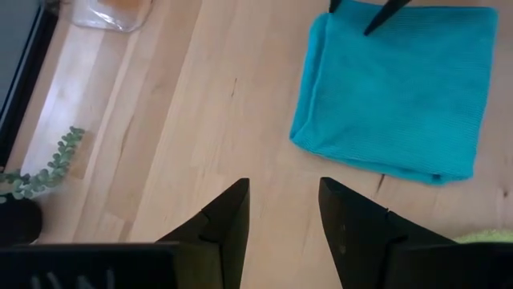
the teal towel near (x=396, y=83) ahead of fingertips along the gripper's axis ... 145 mm
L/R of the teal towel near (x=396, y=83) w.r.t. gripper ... right
